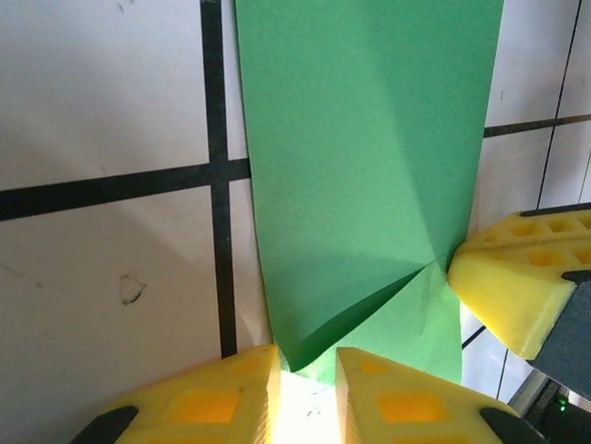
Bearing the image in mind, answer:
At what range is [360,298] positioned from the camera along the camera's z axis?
11.4 centimetres

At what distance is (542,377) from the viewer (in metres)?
0.338

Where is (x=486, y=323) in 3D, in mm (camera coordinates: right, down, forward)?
(69, 36, 141)

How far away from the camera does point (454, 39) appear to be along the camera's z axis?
11.5cm

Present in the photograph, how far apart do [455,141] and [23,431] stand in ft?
0.429

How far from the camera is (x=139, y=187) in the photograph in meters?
0.063

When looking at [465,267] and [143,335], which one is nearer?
[143,335]

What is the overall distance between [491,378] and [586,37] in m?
0.197

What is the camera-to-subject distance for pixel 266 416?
0.209 ft

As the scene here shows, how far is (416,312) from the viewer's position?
138 millimetres

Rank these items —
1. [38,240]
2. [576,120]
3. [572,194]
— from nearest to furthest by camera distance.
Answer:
[38,240] → [576,120] → [572,194]

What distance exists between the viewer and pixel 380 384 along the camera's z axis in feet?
0.235

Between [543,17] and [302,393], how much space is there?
0.171 m

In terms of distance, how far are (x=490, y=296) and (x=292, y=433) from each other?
3.20 inches

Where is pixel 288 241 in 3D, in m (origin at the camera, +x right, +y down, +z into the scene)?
(-0.001, 0.004, 0.089)

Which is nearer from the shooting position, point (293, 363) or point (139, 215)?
point (139, 215)

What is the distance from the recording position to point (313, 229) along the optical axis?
0.094 meters

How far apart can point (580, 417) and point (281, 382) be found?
391mm

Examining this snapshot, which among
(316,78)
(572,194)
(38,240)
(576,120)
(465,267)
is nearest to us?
(38,240)

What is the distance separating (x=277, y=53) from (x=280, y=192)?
0.027m

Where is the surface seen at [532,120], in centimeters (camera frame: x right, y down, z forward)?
(10.8, -4.6, 17.8)

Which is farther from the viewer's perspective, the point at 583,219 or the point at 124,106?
the point at 583,219

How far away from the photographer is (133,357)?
70 millimetres
